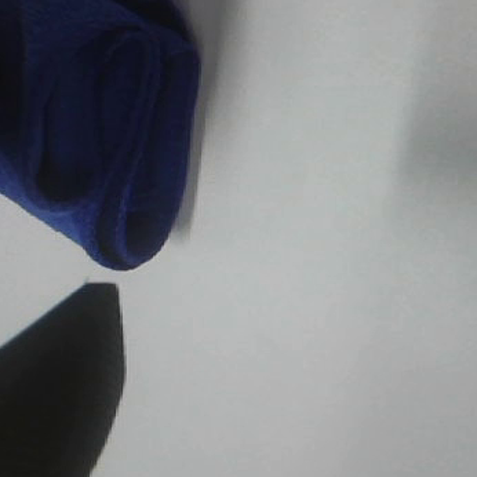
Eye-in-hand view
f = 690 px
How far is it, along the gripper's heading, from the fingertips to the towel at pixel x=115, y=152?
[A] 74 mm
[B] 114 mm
A
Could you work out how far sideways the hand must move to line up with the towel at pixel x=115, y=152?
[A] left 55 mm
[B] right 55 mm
A
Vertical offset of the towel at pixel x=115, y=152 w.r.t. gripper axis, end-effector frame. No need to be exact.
Up 5 mm
